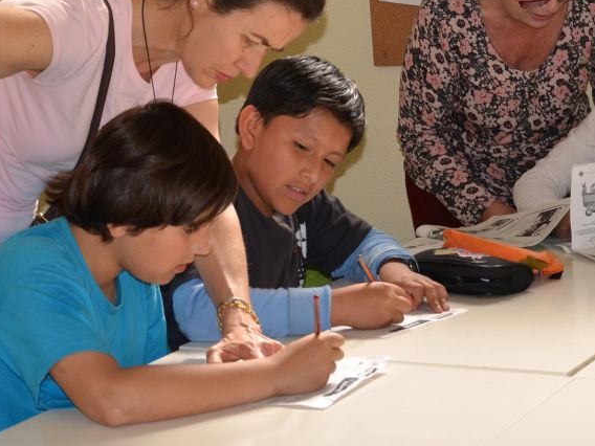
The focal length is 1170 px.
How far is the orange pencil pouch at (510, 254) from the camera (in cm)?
218.6
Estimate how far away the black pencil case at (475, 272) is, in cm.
207.0
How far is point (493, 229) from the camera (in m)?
2.461
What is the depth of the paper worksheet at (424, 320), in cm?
193.5
